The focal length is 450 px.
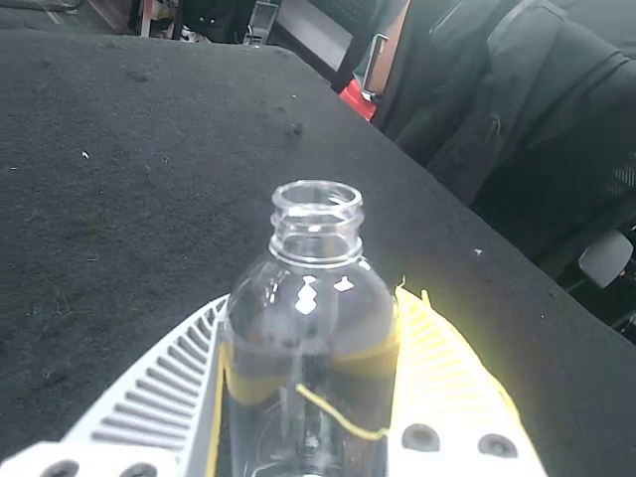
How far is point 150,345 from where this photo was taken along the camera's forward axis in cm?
21.9

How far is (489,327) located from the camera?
0.333 metres

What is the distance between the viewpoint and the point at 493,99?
0.548 meters

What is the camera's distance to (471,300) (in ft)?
1.141

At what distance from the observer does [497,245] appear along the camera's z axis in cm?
42.2

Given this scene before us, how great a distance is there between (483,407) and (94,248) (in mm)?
219

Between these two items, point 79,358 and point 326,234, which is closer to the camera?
point 326,234

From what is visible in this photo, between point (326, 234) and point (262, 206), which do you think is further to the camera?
point (262, 206)

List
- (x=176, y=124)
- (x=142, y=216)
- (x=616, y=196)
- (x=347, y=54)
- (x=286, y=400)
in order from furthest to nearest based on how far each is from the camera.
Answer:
1. (x=347, y=54)
2. (x=616, y=196)
3. (x=176, y=124)
4. (x=142, y=216)
5. (x=286, y=400)

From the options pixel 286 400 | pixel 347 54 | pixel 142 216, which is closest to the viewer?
pixel 286 400

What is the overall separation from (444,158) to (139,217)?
44.7 cm

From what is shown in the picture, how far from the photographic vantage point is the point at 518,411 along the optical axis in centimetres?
28.6

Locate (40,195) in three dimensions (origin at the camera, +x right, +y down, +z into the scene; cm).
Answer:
(-15.0, -2.1, 25.6)

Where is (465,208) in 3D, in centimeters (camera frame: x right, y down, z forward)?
(15.8, -2.4, 44.9)

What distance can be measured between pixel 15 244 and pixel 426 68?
0.558 m

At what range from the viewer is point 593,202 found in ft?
1.841

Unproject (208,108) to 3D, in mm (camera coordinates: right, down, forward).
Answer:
(-84, -106, 387)

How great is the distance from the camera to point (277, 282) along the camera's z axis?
0.346ft

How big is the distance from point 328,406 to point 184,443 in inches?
1.28

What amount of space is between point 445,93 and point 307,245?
561 mm

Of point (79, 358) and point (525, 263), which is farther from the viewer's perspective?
point (525, 263)

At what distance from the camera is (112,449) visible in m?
0.073

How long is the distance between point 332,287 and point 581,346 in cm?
34.8
